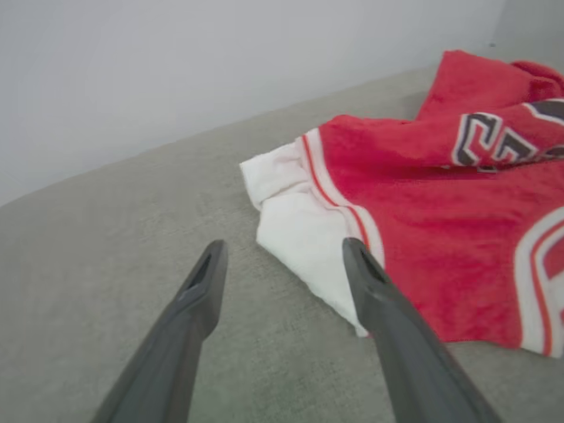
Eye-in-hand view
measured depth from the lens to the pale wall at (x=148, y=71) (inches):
16.2
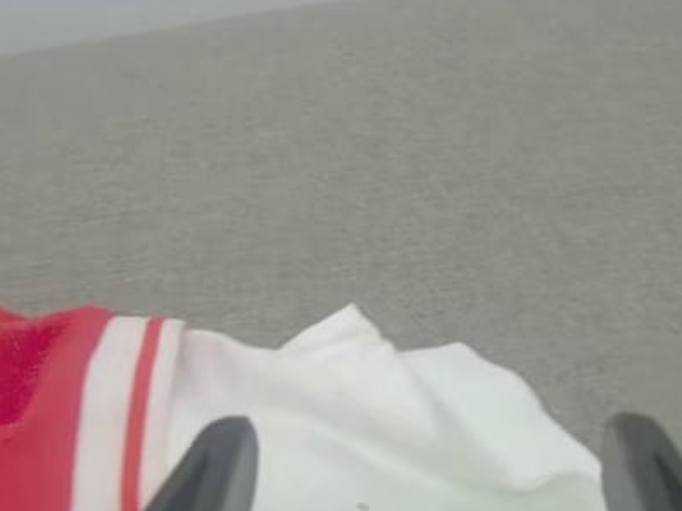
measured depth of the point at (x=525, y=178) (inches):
11.0
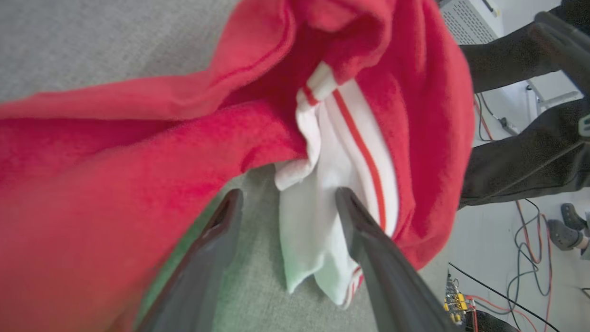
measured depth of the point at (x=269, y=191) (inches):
5.9
